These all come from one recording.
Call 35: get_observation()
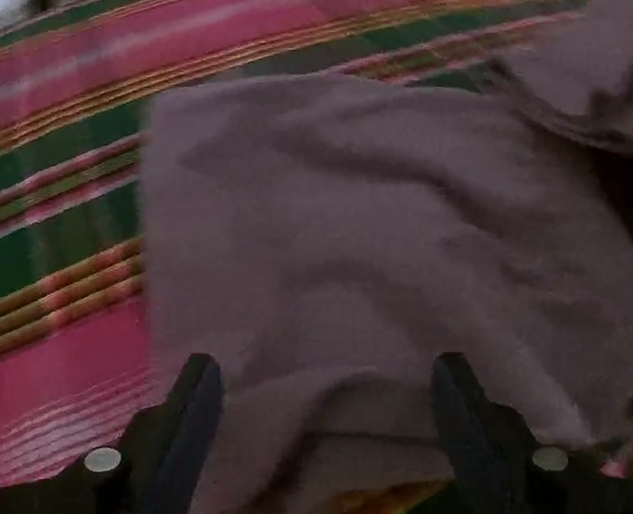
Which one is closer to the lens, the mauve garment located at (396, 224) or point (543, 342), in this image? point (543, 342)
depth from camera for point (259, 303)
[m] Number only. 0.166
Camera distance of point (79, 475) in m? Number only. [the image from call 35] 0.071
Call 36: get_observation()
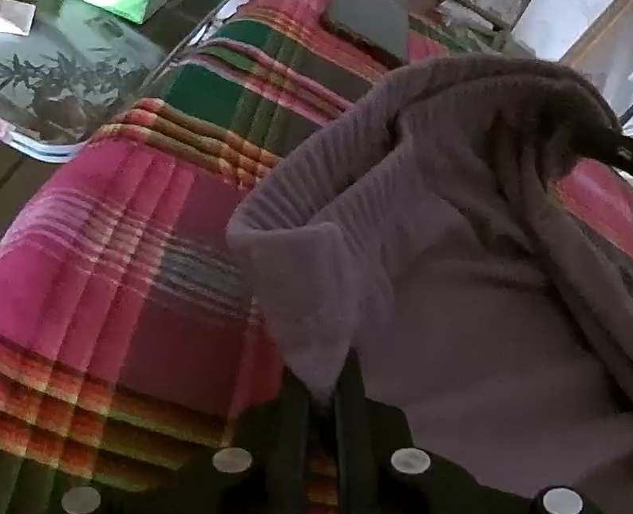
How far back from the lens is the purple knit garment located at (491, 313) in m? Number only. 0.219
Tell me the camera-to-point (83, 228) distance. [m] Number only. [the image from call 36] 0.155
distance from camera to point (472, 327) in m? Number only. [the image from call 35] 0.147
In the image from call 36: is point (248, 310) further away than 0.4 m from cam No.
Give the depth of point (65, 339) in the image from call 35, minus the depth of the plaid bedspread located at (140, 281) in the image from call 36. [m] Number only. 0.027
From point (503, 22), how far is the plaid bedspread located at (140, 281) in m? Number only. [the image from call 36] 1.240
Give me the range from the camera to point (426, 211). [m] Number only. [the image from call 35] 0.184
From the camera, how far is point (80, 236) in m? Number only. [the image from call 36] 0.153
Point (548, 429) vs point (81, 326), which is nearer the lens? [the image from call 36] point (81, 326)
